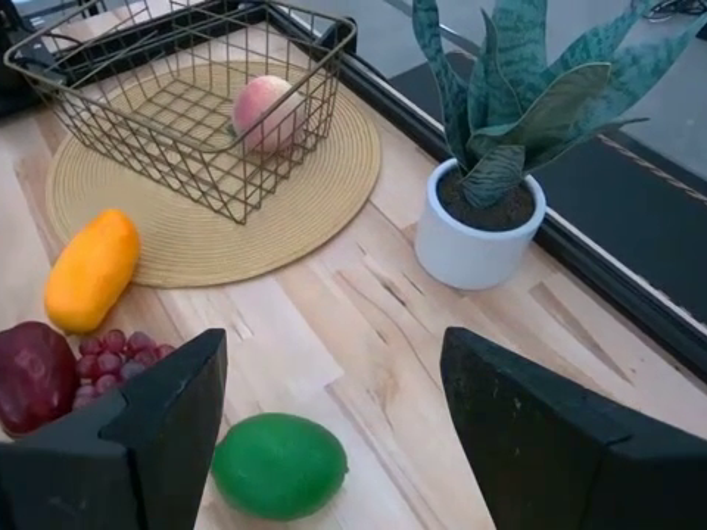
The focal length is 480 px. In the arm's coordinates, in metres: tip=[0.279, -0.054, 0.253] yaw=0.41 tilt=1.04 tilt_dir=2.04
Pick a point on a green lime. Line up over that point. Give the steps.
Green lime: at (280, 458)
Spot straight below the gripper: below the image
Gap right in the image ≈ -0.035 m
Gap up in the image ≈ 0.038 m
Image right, in the arm's axes = (cos(yaw), sin(yaw)) = (cos(0.41), sin(0.41)) = (0.917, 0.399)
Image up, in the arm's axes = (-sin(yaw), cos(yaw)) = (-0.399, 0.917)
Move = gap right * image right + gap up * image up = -0.035 * (0.917, 0.399) + 0.038 * (-0.399, 0.917) = (-0.047, 0.021) m
Goal = tip + move = (0.279, -0.054) + (-0.047, 0.021) = (0.232, -0.033) m
Distance to move = sqrt((-0.047)^2 + 0.021^2) = 0.051 m
Lined up already (within 0.02 m)? 0.051 >= 0.02, so no
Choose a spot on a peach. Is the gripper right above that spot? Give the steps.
Peach: at (277, 133)
Spot straight below the gripper: below the image
Gap right in the image ≈ -0.040 m
Gap up in the image ≈ 0.336 m
Image right, in the arm's axes = (cos(yaw), sin(yaw)) = (cos(0.41), sin(0.41)) = (0.917, 0.399)
Image up, in the arm's axes = (-sin(yaw), cos(yaw)) = (-0.399, 0.917)
Move = gap right * image right + gap up * image up = -0.040 * (0.917, 0.399) + 0.336 * (-0.399, 0.917) = (-0.171, 0.292) m
Goal = tip + move = (0.279, -0.054) + (-0.171, 0.292) = (0.108, 0.238) m
Distance to move = sqrt((-0.171)^2 + 0.292^2) = 0.338 m
Lined up (within 0.02 m)? 0.338 >= 0.02, so no
